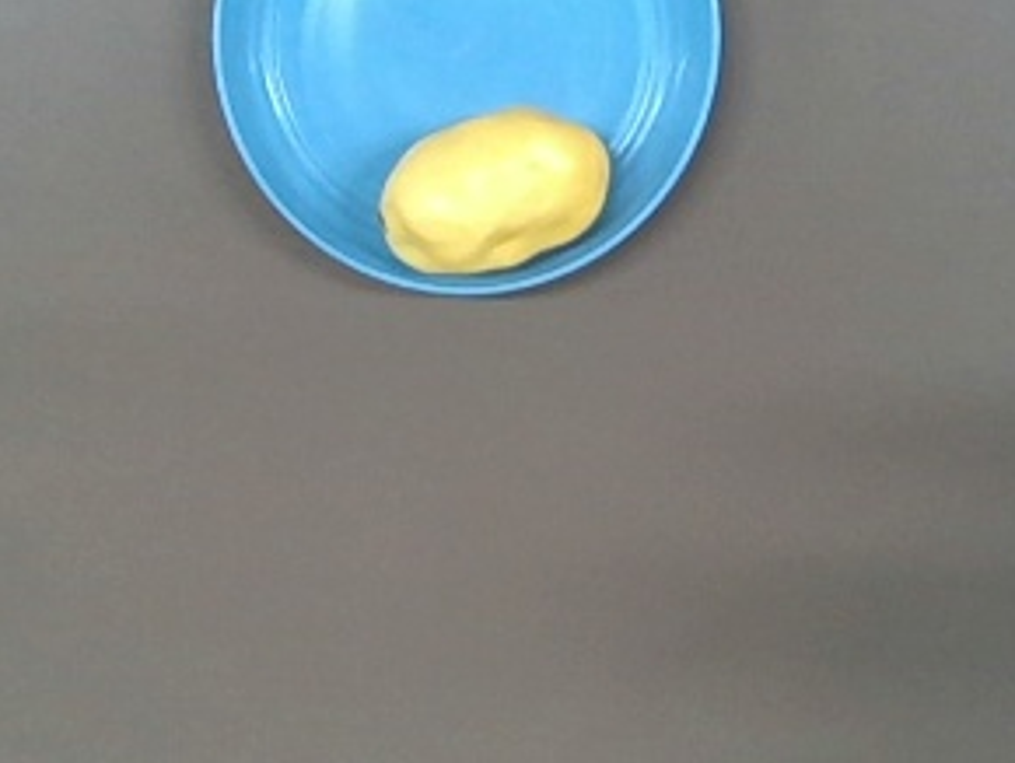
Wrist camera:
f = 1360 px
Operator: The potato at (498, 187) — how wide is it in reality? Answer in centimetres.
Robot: The potato at (498, 187) is roughly 6.0 cm across.
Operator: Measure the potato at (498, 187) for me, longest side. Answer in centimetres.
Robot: The longest side of the potato at (498, 187) is approximately 9.0 cm.
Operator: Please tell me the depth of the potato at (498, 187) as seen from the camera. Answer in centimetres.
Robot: The camera is separated from the potato at (498, 187) by 51.5 cm.
